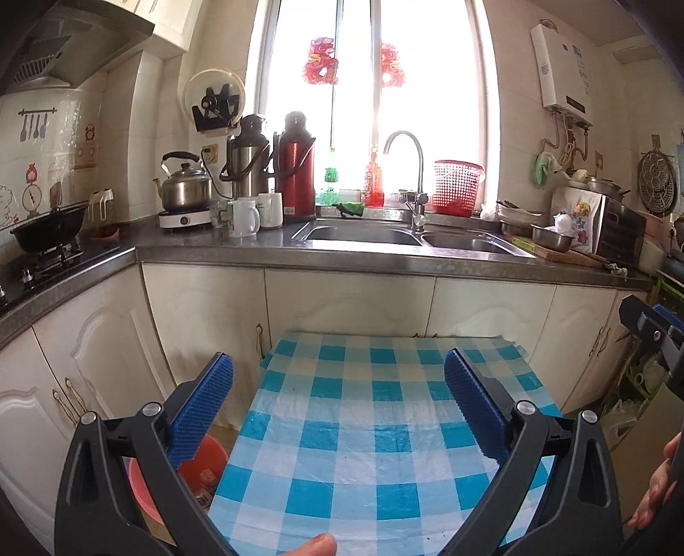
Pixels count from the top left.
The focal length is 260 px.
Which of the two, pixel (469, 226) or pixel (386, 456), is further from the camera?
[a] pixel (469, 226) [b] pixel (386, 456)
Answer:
[a]
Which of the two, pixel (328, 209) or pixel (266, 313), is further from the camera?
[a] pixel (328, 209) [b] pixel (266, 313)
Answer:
[a]
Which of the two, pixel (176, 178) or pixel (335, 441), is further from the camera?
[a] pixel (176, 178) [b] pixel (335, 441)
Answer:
[a]
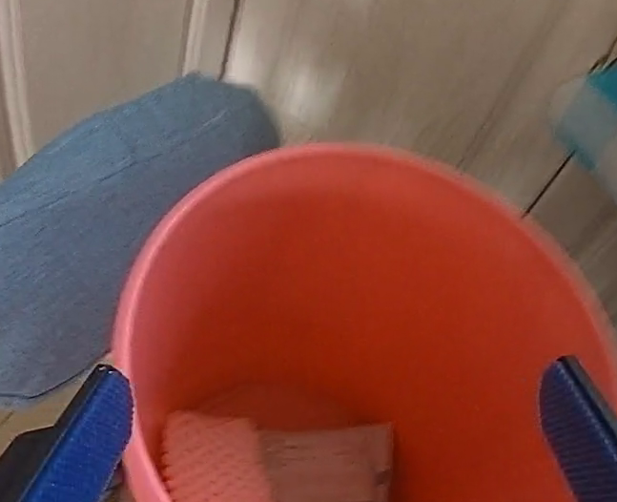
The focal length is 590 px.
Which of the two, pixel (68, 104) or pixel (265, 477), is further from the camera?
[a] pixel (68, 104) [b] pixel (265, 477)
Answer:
[a]
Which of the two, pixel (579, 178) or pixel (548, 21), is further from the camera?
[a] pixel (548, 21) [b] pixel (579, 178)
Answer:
[b]
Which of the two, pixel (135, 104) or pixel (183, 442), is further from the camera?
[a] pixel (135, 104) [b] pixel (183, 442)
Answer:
[b]
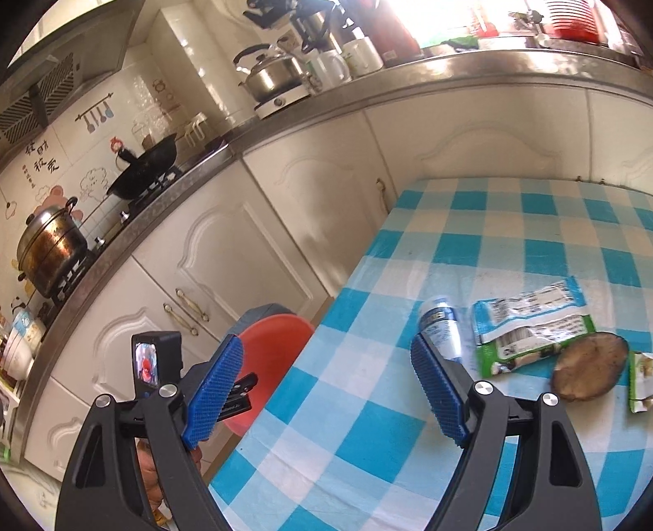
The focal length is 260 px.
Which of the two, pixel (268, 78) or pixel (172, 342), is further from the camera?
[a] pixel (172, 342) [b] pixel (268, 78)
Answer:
[b]
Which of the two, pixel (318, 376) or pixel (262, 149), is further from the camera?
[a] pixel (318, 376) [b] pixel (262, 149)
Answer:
[b]
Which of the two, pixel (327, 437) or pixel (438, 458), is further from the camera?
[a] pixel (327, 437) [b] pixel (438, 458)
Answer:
[a]
